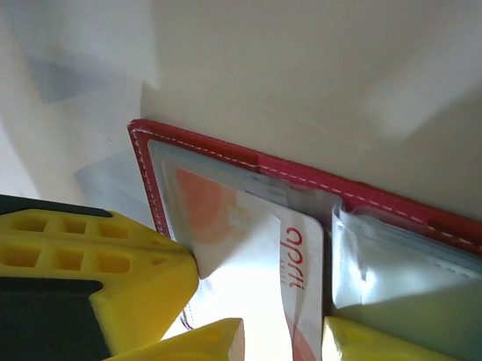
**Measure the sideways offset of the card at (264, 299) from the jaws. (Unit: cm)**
0.6 centimeters left

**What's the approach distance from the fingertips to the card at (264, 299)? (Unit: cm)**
around 1.4 centimeters

